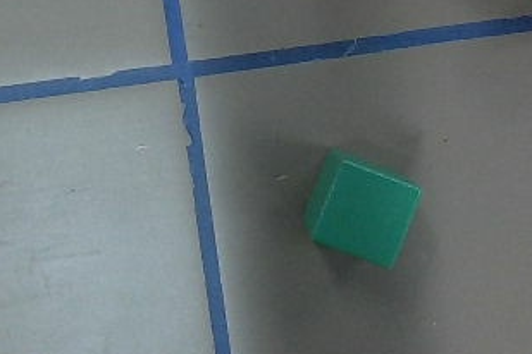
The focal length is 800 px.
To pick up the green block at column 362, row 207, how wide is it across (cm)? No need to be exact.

5 cm

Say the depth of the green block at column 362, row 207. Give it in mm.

442 mm

